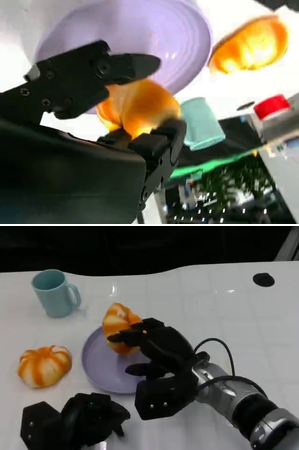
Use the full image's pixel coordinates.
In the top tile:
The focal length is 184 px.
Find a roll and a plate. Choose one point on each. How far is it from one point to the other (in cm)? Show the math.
Roll: at (250, 44), depth ≈ 22.3 cm
Plate: at (140, 32), depth ≈ 18.7 cm
Difference across the image ≈ 13.3 cm
Depth difference = 22.3 − 18.7 = 3.6 cm
Total distance = √(difference across the image² + depth difference²) = √(13.3² + 3.6²) = 13.8 cm
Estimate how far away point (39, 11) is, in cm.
14.5
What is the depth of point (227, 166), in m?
4.034
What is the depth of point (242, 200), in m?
3.897
